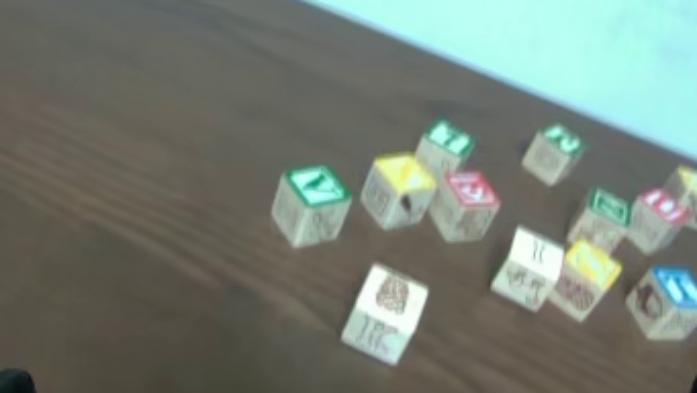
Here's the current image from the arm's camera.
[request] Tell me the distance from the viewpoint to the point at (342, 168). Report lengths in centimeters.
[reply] about 43.4 centimeters
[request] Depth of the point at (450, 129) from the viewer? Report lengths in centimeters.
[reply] about 44.9 centimeters
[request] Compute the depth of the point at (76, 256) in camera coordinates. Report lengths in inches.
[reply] about 12.7 inches
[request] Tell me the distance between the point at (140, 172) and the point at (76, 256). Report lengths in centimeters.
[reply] about 7.1 centimeters
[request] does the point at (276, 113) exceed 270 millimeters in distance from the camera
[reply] yes
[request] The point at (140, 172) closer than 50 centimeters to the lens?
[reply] yes
